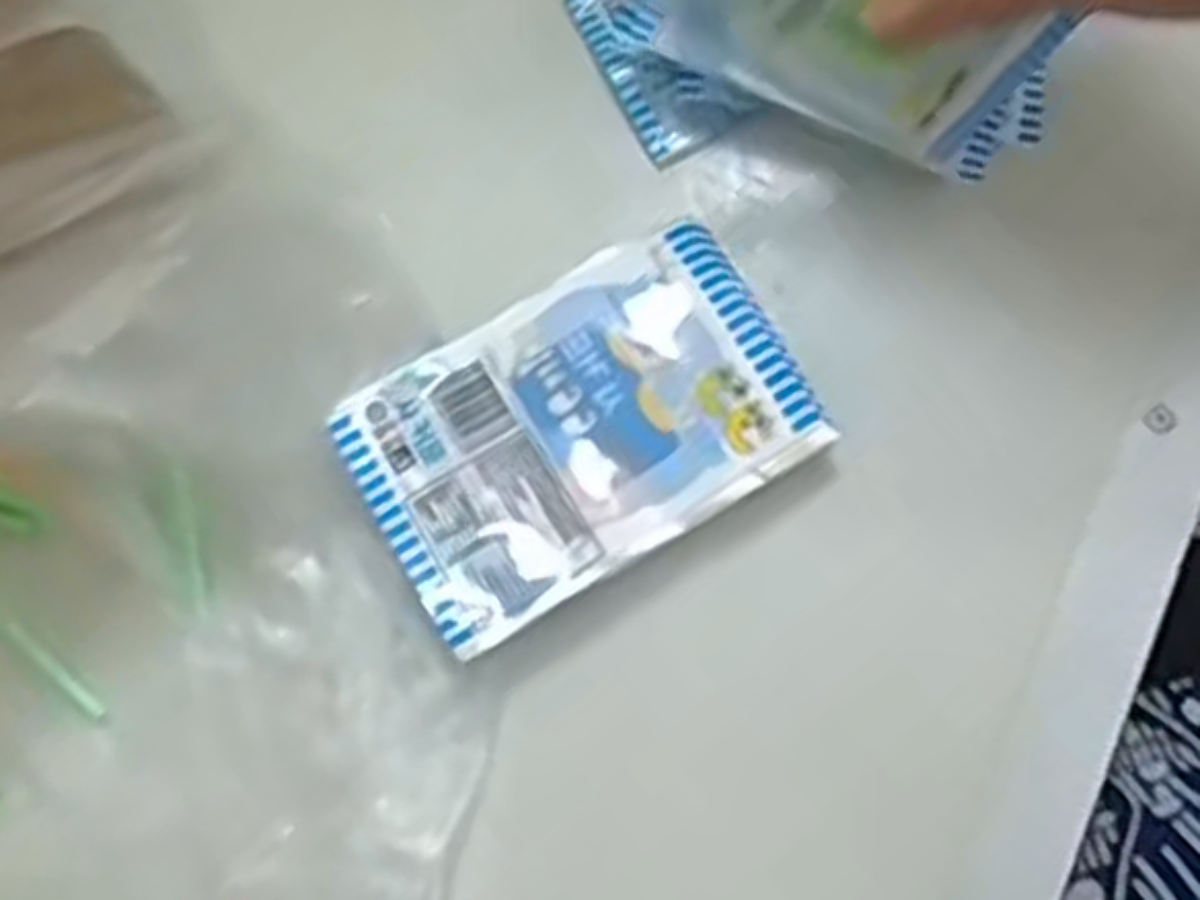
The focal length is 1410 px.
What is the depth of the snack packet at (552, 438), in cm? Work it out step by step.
Edges: (385, 540), (771, 318)
True size ≈ 11.5 cm
Size in the image = √((771 − 385)² + (540 − 318)²) = 445 px
Depth = focal length × true size / size in the image = 1410 × 11.5 / 445 = 36.4 cm
